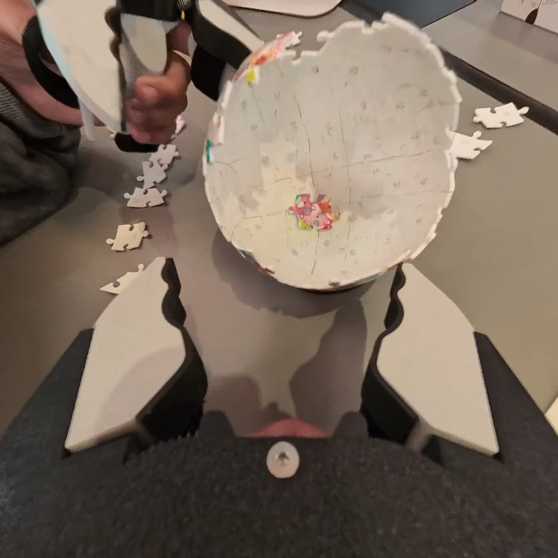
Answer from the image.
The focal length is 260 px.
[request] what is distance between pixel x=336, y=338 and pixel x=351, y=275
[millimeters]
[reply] 57 millimeters
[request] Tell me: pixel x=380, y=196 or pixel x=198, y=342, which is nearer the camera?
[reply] pixel x=380, y=196
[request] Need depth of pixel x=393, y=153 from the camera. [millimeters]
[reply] 148 millimeters
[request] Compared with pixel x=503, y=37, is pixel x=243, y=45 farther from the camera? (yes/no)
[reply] no
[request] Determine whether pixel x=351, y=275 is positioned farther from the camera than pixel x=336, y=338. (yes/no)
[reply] no
